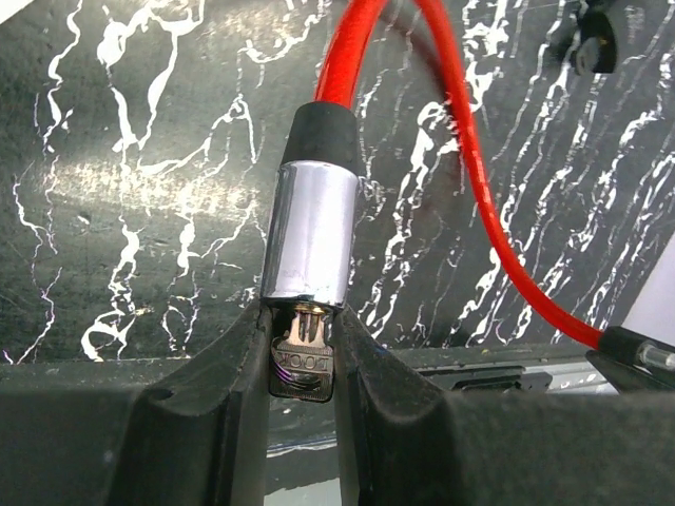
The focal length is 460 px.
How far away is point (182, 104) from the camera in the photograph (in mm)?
244

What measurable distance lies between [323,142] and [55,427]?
10.5 cm

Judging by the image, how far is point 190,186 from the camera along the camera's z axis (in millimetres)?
264

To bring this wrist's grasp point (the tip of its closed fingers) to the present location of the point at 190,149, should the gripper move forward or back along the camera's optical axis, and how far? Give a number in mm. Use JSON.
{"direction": "forward", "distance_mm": 107}

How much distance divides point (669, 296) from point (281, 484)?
0.624 metres

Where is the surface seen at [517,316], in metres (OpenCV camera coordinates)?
(0.204, 0.073, 0.532)

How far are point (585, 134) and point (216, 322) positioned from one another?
392 mm

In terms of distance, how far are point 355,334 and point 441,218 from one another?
29.9cm

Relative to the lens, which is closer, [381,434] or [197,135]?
[381,434]

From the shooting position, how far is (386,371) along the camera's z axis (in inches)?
3.46

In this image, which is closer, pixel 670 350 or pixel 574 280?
pixel 670 350

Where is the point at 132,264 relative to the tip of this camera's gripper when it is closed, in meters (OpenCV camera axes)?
(-0.111, -0.013, 0.115)

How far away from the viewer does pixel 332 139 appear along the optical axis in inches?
4.99

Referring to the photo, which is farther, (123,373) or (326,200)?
(123,373)

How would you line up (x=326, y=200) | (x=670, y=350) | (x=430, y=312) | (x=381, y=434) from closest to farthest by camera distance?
(x=381, y=434) → (x=326, y=200) → (x=670, y=350) → (x=430, y=312)

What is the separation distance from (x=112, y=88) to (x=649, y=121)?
54.0 centimetres

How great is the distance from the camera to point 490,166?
40.0cm

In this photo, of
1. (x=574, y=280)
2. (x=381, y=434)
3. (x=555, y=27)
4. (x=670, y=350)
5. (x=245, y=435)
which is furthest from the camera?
(x=574, y=280)

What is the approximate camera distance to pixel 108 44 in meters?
0.214

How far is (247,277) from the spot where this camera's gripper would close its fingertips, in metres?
0.171

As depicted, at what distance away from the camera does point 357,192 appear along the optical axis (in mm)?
132

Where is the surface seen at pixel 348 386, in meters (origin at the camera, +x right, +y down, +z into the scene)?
(0.002, 0.028, 0.096)

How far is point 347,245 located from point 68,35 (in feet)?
0.588

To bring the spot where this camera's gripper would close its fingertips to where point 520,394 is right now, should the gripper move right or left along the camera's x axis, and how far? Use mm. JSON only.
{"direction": "right", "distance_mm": 25}

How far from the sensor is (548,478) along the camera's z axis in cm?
3.1

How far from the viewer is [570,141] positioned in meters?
0.449

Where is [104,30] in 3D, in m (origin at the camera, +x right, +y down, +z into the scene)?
(-0.111, -0.107, 0.211)
